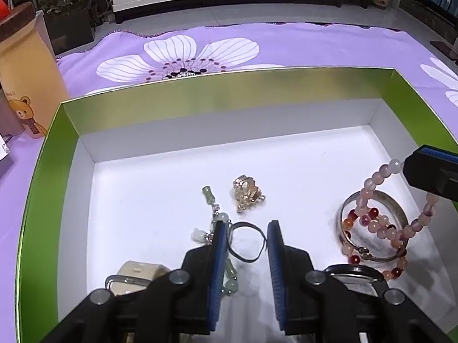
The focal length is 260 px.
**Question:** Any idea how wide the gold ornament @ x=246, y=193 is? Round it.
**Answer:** Something like 2cm.

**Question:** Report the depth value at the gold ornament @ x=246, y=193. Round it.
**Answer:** It's roughly 18cm from the lens.

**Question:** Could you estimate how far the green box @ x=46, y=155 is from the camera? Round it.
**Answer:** Estimated at 13cm.

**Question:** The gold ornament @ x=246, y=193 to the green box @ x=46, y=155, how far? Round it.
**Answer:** Looks like 14cm.

